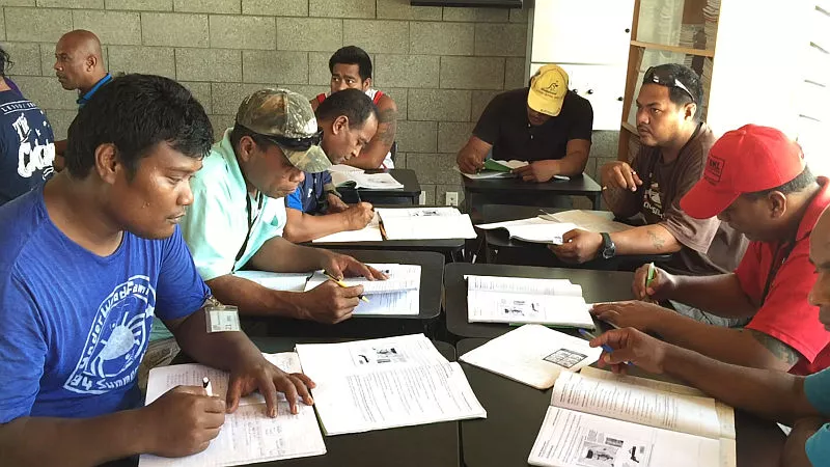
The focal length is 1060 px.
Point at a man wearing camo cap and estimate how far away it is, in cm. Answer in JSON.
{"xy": [258, 212], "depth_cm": 260.7}
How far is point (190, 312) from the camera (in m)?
2.13
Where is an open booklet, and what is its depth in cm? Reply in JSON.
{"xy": [386, 384], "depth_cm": 199.5}
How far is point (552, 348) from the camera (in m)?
2.17
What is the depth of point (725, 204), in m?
2.23
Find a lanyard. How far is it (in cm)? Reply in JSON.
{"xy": [249, 221], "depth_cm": 255.0}
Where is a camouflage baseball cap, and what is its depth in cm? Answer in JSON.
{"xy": [285, 126], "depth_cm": 244.7}
